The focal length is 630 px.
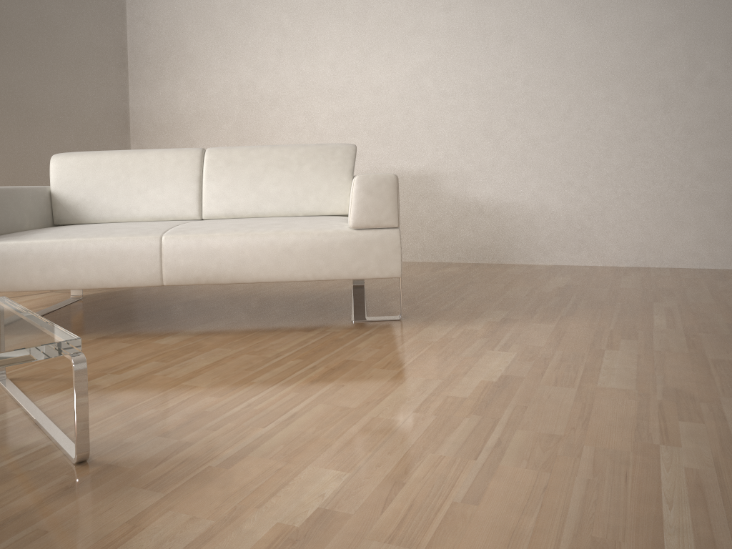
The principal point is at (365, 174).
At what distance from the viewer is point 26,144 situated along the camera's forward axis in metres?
4.31

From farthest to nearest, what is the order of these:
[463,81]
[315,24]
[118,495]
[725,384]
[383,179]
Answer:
[315,24]
[463,81]
[383,179]
[725,384]
[118,495]

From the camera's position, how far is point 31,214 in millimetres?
2730

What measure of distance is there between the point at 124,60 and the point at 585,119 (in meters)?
3.64

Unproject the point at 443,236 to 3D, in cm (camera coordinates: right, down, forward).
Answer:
(51, 40, 409)

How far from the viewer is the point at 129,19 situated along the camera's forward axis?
518 centimetres

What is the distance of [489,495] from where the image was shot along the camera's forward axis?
1091 mm

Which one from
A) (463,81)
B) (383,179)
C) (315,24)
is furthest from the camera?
(315,24)

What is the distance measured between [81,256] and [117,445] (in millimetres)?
1108

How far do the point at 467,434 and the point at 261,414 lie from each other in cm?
49

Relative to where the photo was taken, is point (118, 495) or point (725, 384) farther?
point (725, 384)

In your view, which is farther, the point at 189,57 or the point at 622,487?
the point at 189,57

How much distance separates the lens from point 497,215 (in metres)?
3.94

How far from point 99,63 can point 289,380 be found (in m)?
3.94

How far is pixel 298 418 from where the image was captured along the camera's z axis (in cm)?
147

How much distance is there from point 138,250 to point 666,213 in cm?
283

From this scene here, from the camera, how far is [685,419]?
1393 mm

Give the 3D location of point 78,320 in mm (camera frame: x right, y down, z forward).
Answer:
(-1222, 621, 2659)

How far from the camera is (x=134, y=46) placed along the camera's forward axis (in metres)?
5.15

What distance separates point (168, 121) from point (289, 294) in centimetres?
247

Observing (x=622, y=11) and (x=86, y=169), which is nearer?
(x=86, y=169)

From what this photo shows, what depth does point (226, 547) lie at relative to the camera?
3.15ft

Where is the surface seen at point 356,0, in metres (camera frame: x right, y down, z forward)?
(-0.07, -1.20, 4.33)
